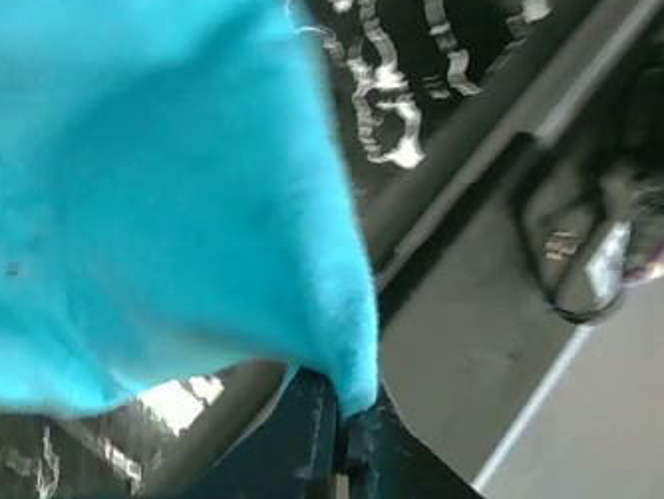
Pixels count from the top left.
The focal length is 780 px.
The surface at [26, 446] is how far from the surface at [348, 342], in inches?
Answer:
Around 4.4 inches
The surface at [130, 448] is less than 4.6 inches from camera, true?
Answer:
No
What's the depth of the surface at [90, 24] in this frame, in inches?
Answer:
Around 6.5 inches
